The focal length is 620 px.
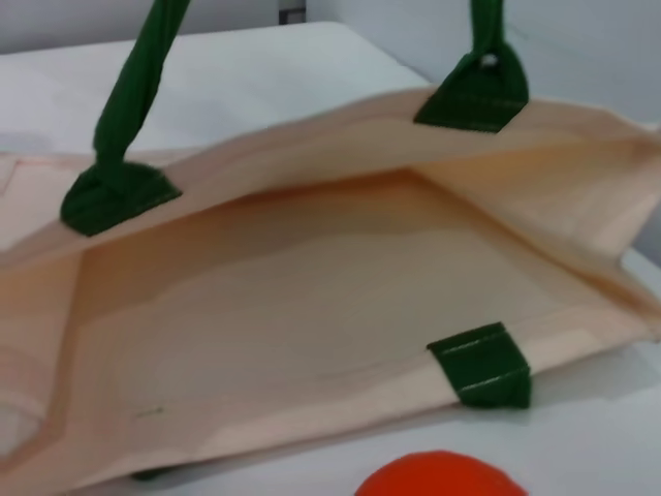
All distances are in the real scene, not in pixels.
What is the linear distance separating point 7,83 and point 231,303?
1.369 feet

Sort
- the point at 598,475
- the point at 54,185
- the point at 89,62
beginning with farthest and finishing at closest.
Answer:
the point at 89,62, the point at 54,185, the point at 598,475

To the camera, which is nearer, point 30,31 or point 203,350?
point 203,350

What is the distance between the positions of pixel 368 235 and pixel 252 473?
181 millimetres

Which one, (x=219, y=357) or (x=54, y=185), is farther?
(x=54, y=185)

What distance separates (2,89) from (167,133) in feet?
0.65

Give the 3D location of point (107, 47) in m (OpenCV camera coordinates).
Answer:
(-0.256, -0.226, 0.704)

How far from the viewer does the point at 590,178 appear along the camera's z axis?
345 millimetres

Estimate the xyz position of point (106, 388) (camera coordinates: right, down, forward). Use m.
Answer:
(-0.113, 0.068, 0.310)

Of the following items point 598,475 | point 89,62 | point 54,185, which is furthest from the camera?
point 89,62

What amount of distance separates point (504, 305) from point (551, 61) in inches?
10.10

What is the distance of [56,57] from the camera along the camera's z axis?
674 mm

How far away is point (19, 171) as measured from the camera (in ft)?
1.57

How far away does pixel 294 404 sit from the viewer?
12.01 inches

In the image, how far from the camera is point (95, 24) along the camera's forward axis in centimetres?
75.9

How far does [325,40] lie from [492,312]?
1.628ft

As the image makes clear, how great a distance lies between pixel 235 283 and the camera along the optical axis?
0.37m

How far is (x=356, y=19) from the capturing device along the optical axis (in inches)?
30.94

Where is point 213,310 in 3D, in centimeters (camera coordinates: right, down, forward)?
(-7.0, 3.5, 35.4)

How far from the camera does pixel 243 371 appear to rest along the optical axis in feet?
1.05

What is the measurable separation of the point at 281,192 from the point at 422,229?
0.342ft

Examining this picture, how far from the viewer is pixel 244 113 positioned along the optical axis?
1.908 feet

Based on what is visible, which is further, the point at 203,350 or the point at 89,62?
the point at 89,62
